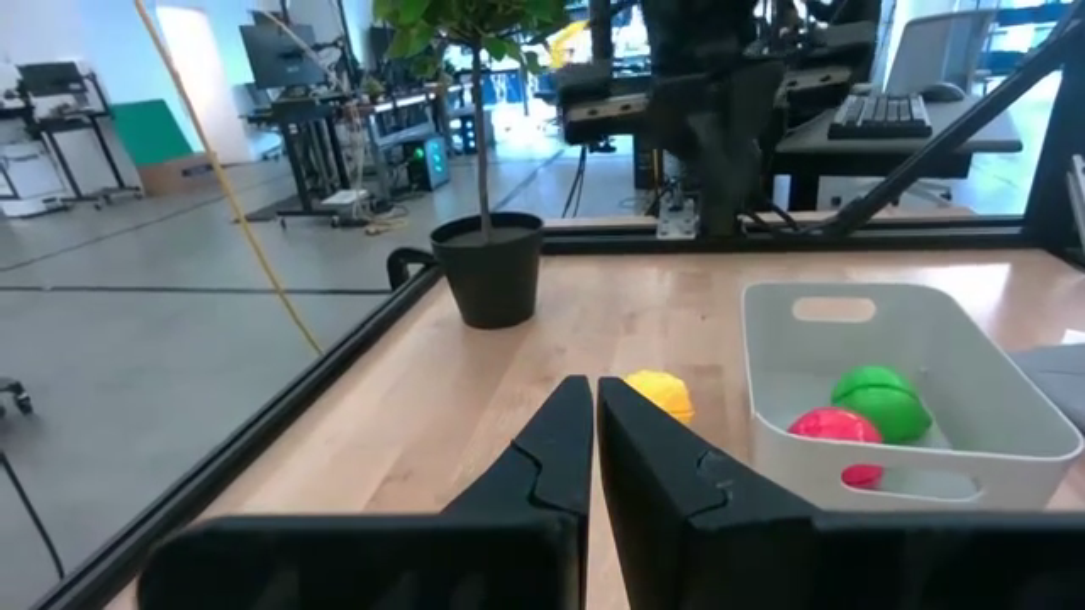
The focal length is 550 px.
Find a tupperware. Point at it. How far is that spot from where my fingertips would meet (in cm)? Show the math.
Where the fingertips would meet: pixel (597, 406), depth ~ 11.0 cm
Tupperware: pixel (1001, 415), depth ~ 31.0 cm
Forward = object depth - fingertip depth = 31.0 - 11.0 = 20.0 cm
Right of the fingertips ~ 25.0 cm
Down from the fingertips ~ 4.1 cm
Distance = sqrt(forward**2 + right**2 + down**2) = sqrt(20.0**2 + 25.0**2 + 4.1**2) = 32.3 cm
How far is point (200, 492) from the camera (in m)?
0.371
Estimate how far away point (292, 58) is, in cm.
388.6
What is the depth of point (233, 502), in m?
0.374
